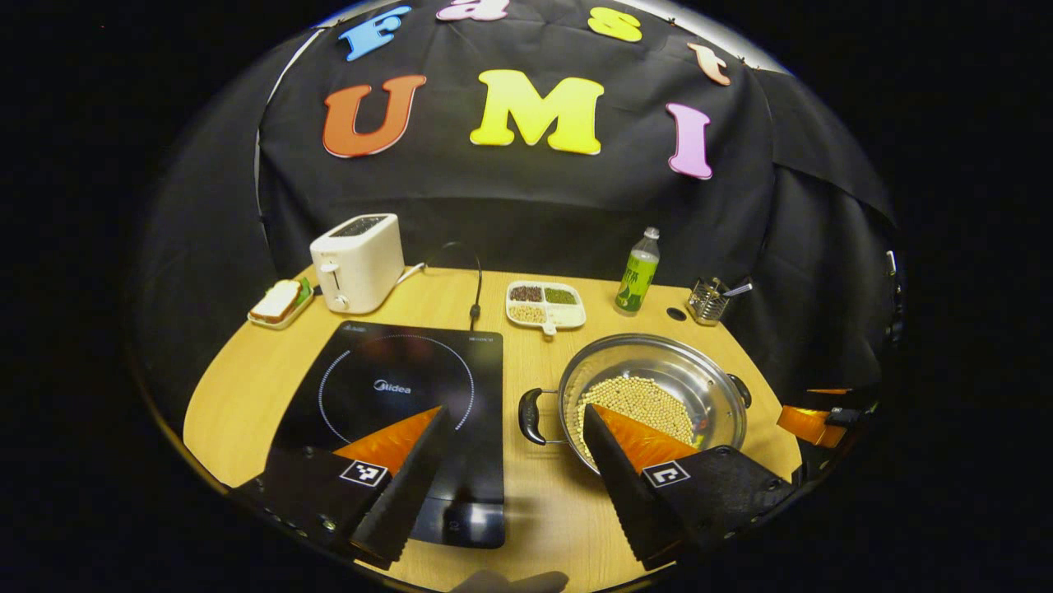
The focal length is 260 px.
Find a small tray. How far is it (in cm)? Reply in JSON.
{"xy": [564, 315], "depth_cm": 48.7}
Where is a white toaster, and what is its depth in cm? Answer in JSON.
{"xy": [356, 254], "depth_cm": 37.1}
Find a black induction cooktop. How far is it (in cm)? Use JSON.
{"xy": [389, 371], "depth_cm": 28.1}
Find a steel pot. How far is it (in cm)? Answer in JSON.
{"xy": [623, 355], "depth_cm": 34.7}
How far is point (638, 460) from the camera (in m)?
0.08
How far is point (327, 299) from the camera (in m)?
0.40
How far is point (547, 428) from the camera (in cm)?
29.0
